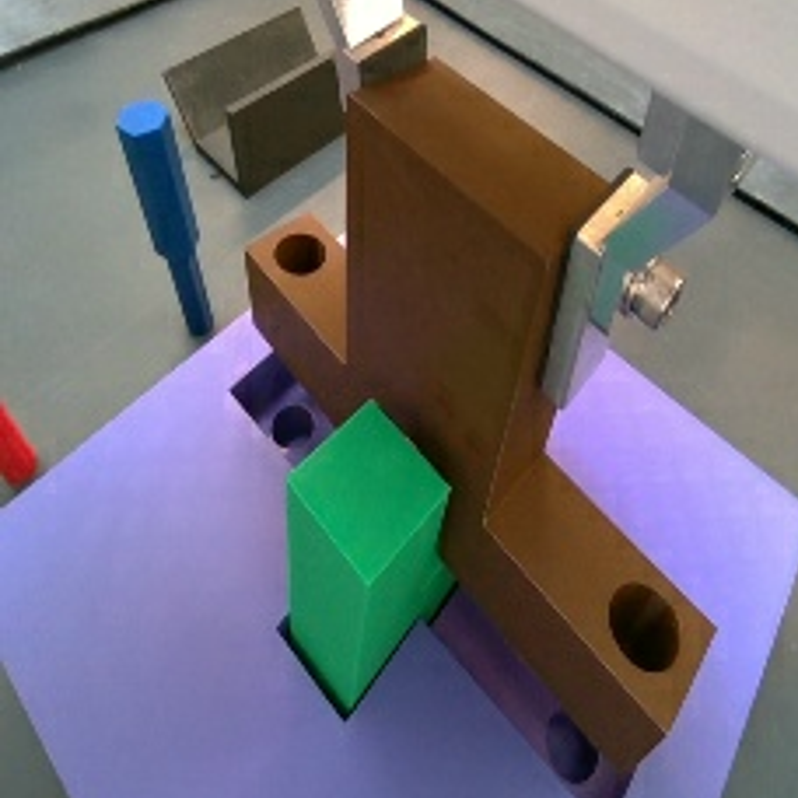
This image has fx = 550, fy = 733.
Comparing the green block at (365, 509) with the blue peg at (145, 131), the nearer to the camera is the green block.
